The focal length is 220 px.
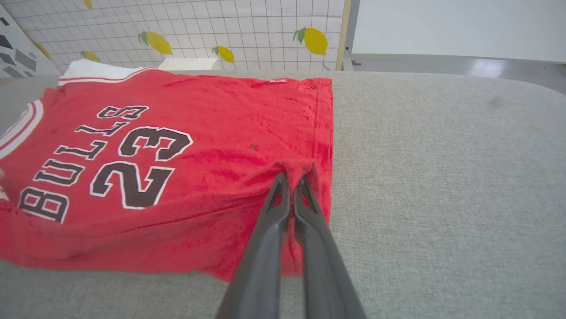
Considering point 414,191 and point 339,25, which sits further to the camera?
point 339,25

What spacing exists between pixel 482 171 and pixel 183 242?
0.27m

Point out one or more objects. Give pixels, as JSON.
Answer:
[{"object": "garment", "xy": [301, 171]}]

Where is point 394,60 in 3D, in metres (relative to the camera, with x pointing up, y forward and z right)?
(0.435, 0.955, 0.489)

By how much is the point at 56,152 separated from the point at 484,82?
0.56 meters

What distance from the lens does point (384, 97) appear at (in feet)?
0.93

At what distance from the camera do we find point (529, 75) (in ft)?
3.03

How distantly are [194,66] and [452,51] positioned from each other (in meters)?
1.06

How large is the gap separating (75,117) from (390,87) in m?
0.42

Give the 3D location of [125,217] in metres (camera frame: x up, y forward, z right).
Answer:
(-0.046, 0.168, -0.124)

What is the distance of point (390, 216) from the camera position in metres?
0.17

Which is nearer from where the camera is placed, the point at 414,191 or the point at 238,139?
the point at 414,191

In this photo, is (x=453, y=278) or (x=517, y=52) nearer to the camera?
(x=453, y=278)

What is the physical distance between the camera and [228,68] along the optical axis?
878mm

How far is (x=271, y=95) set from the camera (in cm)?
28.1

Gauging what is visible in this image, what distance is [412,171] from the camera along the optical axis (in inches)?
7.95

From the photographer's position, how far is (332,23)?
708 millimetres

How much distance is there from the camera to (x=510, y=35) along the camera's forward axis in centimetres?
81.8
